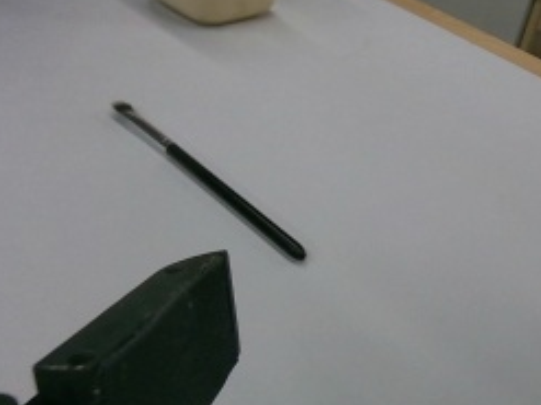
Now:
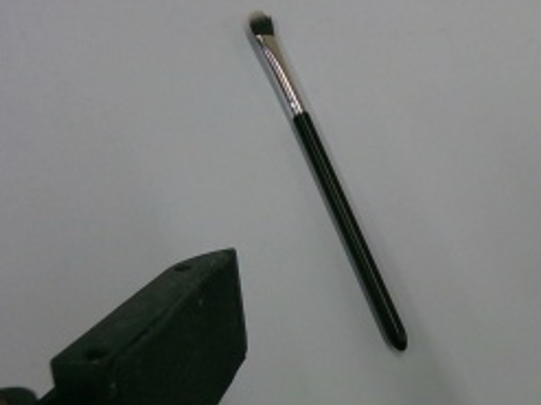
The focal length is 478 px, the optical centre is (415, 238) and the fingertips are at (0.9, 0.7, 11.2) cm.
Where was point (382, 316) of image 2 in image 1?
[278, 242]
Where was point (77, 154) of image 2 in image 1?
out of view
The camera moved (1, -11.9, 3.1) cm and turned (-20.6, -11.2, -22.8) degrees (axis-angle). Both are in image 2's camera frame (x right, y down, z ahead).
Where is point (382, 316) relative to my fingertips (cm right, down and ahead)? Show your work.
Same point in image 1: (278, 242)
Lens distortion: small
Without the rotation = (278, 242) rotated by (20.6, 11.2, 22.8) degrees = (411, 31)
Disparity in y = 31 - 316 = -285 px
Pixels from centre = 31 - 238 = -207 px
Depth = (focal length * move down - pixels from centre * move ahead) / disparity = (478 * (-11.9) - (-207) * 3.1) / (-285) = (-5688.2 - (-641.7)) / (-285) = -5046.5 / (-285) = 17.7 cm
Right of the camera = (x - centre x) * depth / focal length = (382 - 415) * 17.7 / 478 = -1.2 cm
Down from the camera = (y - centre y) * depth / focal length = (316 - 238) * 17.7 / 478 = 2.9 cm
Offset = (right, down, depth) - fingertips = (-1.2, 2.9, 17.7) - (0.9, 0.7, 11.2) = (-2.1, 2.2, 6.5) cm
Is that point where the fingertips would close? no
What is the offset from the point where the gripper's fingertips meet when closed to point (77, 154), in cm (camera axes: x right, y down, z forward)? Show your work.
Same point in image 1: out of view, so can't triangulate
Depth by eye ≈ 17.1 cm
Right of the camera = (x - centre x) * depth / focal length = (77 - 415) * 17.1 / 478 = -12.1 cm
Down from the camera = (y - centre y) * depth / focal length = (154 - 238) * 17.1 / 478 = -3.0 cm
Offset = (right, down, depth) - fingertips = (-12.1, -3.0, 17.1) - (0.9, 0.7, 11.2) = (-13.0, -3.7, 5.9) cm
Is that point where the fingertips would close? no
